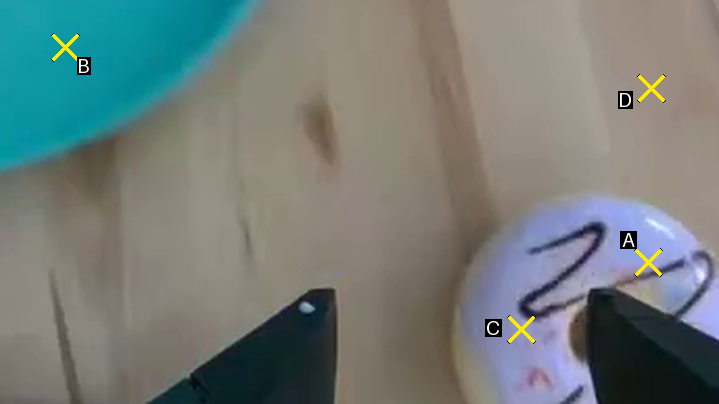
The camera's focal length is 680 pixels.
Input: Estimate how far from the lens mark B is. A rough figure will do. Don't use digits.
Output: Twenty centimetres
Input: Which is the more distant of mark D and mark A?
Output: Mark D
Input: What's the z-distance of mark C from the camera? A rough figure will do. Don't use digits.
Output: Eighteen centimetres
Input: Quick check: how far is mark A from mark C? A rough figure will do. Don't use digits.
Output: Four centimetres
